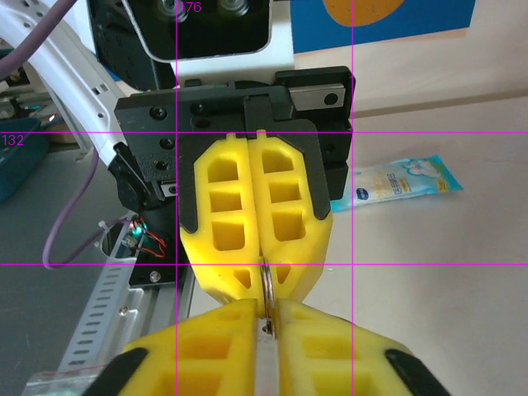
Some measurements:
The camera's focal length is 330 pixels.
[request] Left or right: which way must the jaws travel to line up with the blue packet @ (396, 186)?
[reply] right
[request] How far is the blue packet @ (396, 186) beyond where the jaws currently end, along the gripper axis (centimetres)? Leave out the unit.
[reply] 34.3
